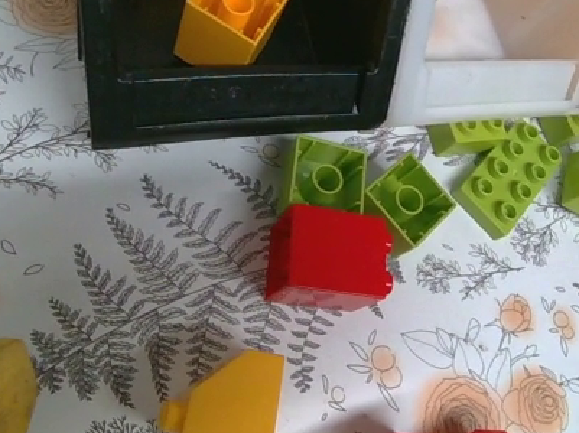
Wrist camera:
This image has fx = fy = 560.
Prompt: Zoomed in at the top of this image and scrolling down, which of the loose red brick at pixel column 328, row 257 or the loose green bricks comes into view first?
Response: the loose green bricks

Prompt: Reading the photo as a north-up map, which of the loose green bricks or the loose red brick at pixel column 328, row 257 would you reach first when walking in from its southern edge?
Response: the loose red brick

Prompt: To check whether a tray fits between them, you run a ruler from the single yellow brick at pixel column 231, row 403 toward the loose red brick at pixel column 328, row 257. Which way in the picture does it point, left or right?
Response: right

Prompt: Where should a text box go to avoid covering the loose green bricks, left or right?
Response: left

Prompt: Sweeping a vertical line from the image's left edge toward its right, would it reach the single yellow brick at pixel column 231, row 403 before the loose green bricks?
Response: yes

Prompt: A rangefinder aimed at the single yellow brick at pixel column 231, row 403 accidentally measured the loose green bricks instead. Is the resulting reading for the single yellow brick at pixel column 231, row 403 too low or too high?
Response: too high

